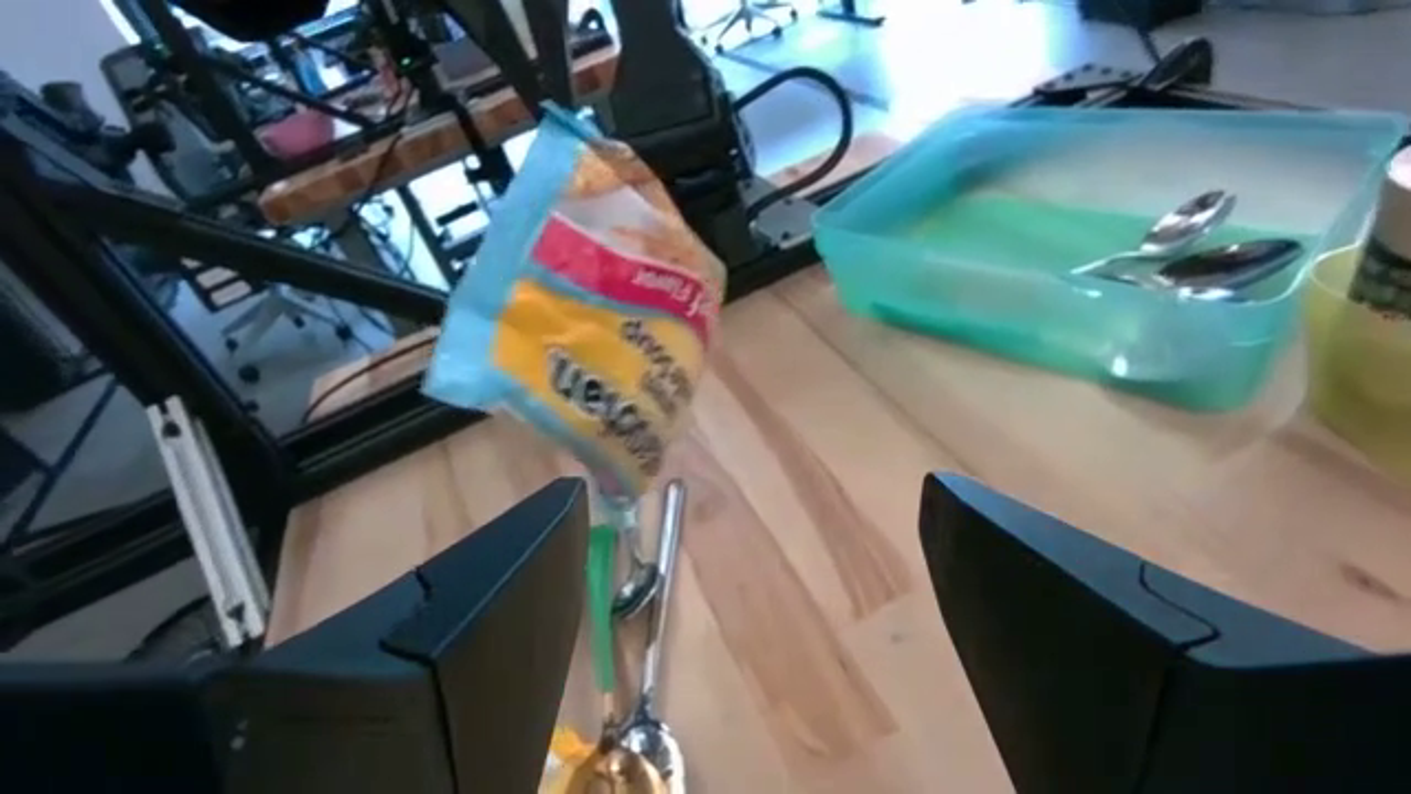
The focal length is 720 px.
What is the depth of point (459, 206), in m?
2.93
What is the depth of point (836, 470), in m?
0.38
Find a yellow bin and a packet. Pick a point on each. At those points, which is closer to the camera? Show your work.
Yellow bin: pixel (1359, 340), depth ≈ 27.4 cm
Packet: pixel (589, 290), depth ≈ 21.0 cm
Comparison: 21.0 < 27.4
Answer: packet
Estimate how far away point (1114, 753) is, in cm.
7.0
